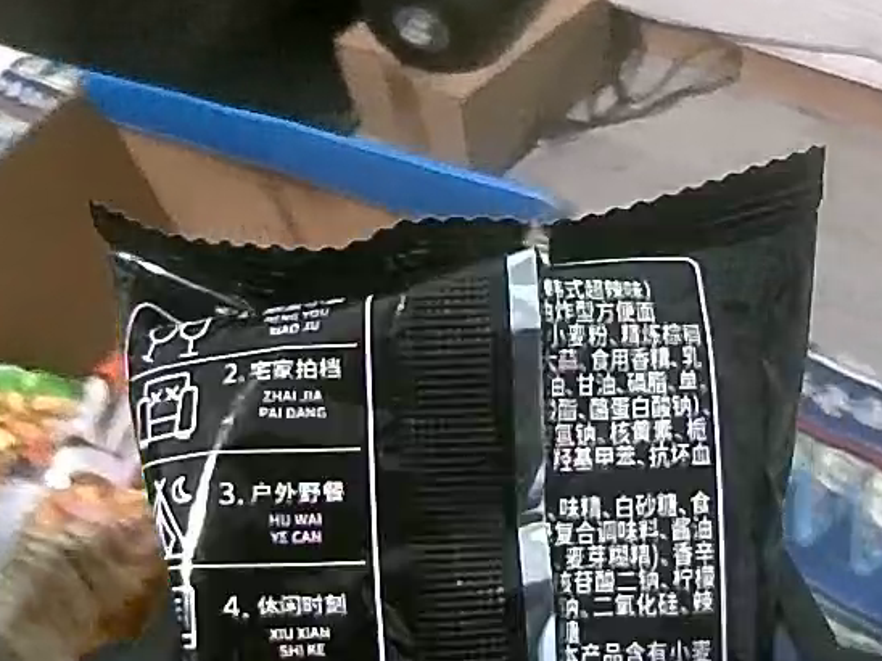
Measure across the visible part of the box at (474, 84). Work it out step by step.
Physical size ≈ 26.6 cm
Endpoints: (359, 115), (611, 48)
Size in the image = sqrt((611 - 359)^2 + (115 - 48)^2) = 261 px
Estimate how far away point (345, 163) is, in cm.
30.5
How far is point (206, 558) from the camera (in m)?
0.092
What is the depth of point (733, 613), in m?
0.092
